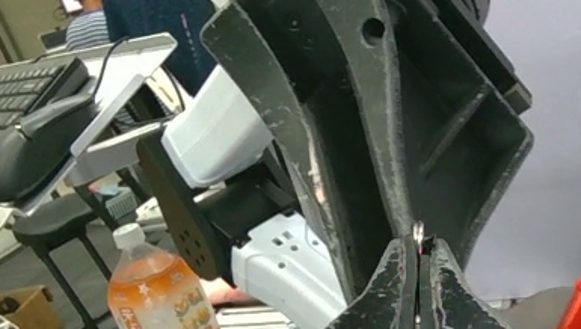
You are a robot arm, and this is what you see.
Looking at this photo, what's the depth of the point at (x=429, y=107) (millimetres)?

About 204 mm from the camera.

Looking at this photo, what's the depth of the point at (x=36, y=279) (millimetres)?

About 3518 mm from the camera.

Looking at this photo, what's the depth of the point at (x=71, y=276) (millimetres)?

About 3389 mm from the camera.

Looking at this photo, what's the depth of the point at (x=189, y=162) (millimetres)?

About 510 mm from the camera.

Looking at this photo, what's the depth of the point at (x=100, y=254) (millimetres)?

About 3192 mm from the camera.

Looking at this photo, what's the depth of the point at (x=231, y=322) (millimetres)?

About 922 mm from the camera.

